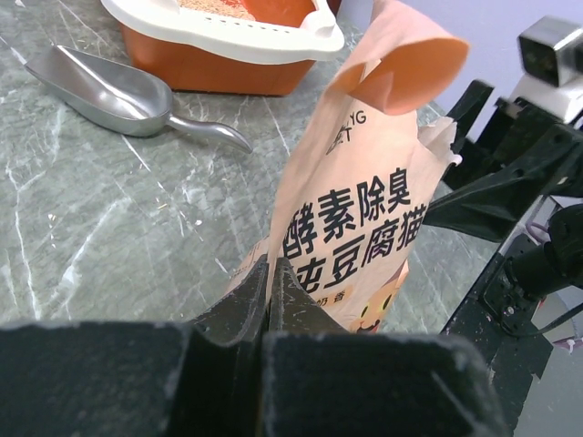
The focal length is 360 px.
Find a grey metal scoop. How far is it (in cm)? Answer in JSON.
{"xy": [120, 97], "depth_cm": 40.0}
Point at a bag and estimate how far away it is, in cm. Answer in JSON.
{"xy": [363, 173], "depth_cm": 18.3}
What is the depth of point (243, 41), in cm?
36.9
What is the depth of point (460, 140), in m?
0.337
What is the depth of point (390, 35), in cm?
14.4
